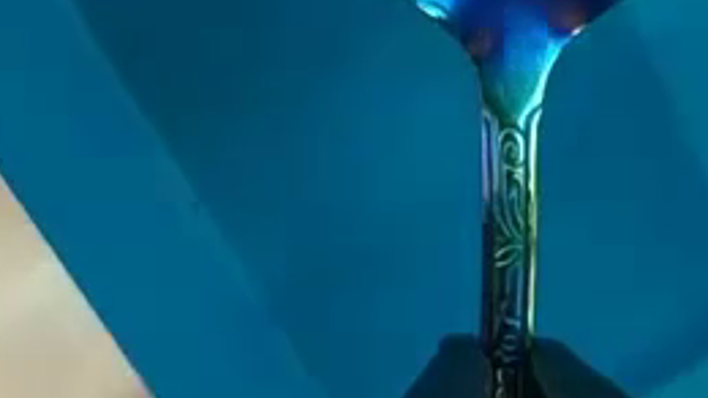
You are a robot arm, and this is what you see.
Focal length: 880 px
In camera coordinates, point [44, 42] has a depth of 18.6 centimetres.
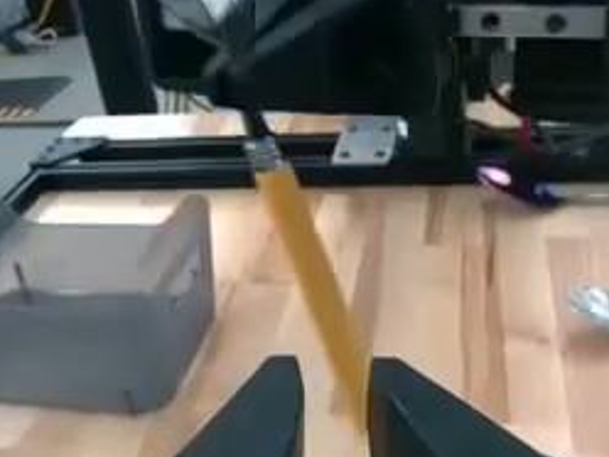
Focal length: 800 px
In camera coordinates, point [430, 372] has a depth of 47.4 centimetres.
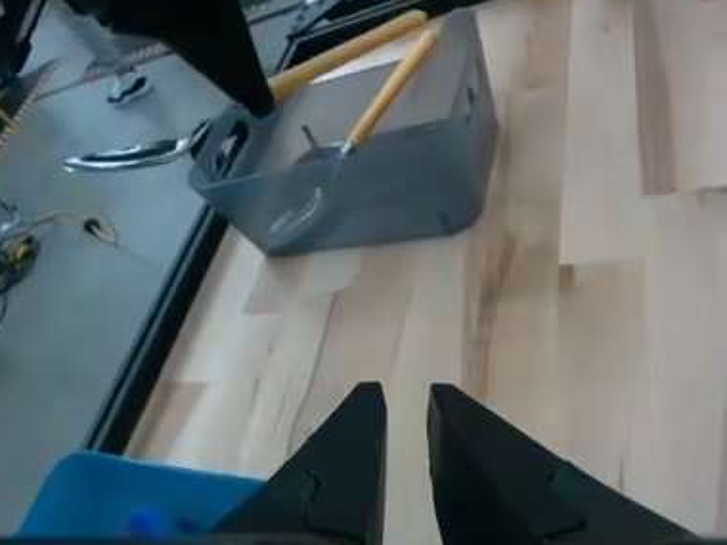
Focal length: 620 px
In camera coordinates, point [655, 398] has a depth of 27.8 centimetres.
